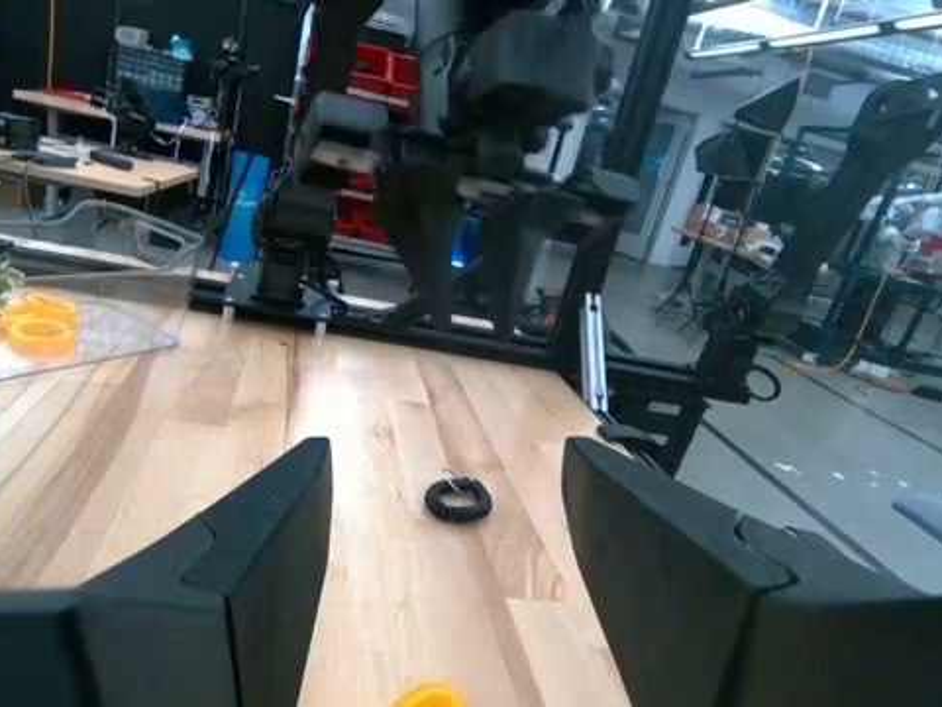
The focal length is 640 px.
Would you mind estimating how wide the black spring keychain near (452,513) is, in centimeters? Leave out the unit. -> 4.5
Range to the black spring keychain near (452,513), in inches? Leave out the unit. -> 17.6
